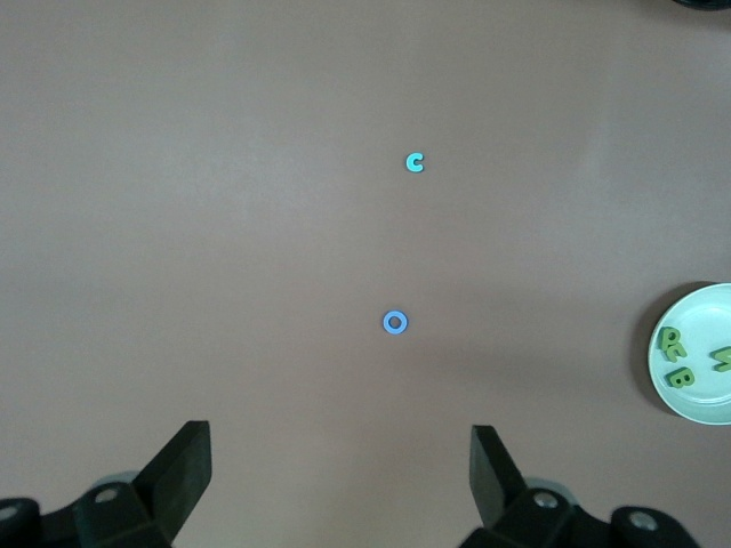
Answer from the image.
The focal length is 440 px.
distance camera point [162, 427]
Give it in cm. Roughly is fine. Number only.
65

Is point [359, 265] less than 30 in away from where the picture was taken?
yep

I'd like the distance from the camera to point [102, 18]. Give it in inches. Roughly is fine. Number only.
23

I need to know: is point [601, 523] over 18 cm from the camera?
nope

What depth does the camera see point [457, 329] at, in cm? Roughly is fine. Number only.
63

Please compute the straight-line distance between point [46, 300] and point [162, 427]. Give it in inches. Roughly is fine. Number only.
10

